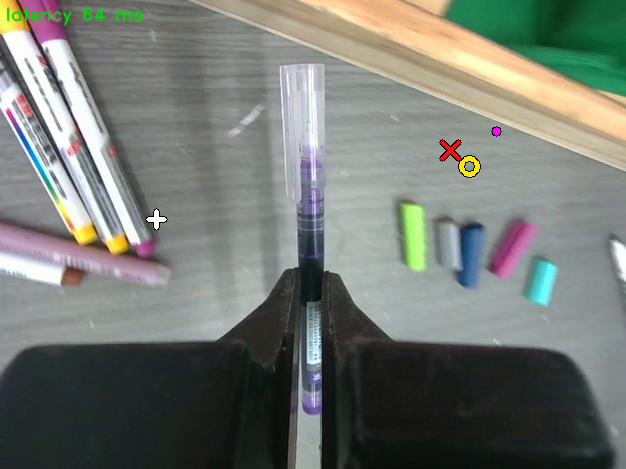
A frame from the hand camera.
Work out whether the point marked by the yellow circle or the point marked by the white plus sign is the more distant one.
the point marked by the yellow circle
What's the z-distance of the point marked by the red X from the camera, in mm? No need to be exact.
roughly 233 mm
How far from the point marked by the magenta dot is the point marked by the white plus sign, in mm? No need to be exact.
roughly 207 mm
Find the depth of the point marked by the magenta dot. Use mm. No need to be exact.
roughly 238 mm
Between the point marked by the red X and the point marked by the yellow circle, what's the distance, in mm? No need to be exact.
roughly 18 mm
